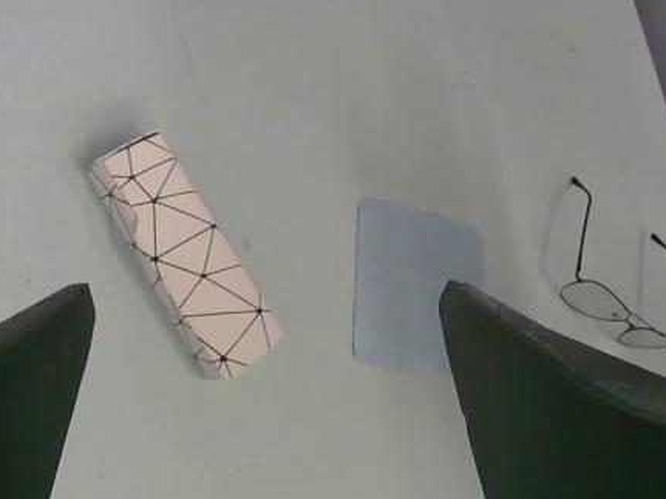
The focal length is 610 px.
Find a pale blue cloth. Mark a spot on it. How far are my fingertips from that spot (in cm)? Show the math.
Where the fingertips would meet: pixel (263, 283), depth: about 14.9 cm
Pale blue cloth: pixel (411, 252), depth: about 51.4 cm
Ahead = object depth - fingertip depth = 51.4 - 14.9 = 36.5 cm
Right of the fingertips: about 12.2 cm
Down from the fingertips: about 1.7 cm
Total distance = sqrt(ahead^2 + right^2 + down^2) = sqrt(36.5^2 + 12.2^2 + 1.7^2) = 38.5 cm
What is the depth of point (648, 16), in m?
0.865
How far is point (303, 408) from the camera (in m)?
0.429
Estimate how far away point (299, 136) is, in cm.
49.3
